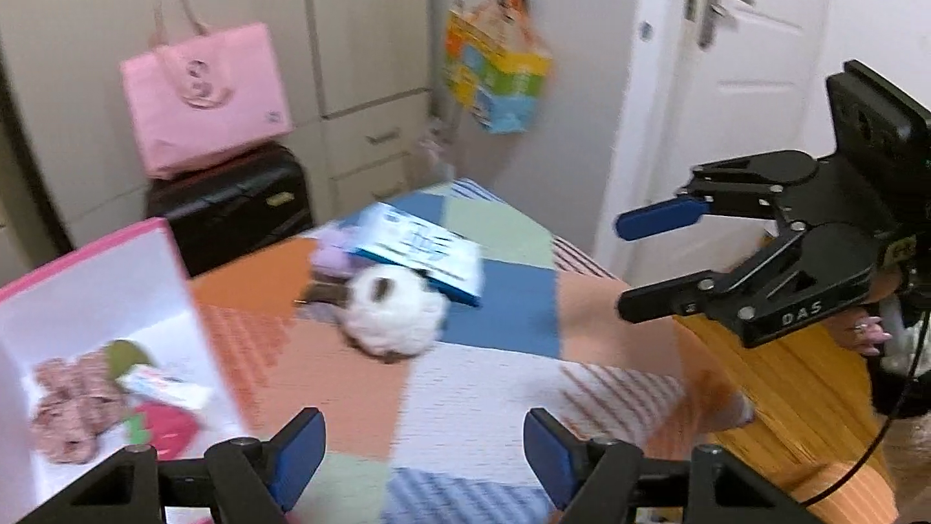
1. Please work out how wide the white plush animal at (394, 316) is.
77 mm
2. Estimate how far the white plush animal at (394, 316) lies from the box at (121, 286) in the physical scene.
255 mm
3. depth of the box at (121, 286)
381 mm
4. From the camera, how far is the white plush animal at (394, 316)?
363 mm
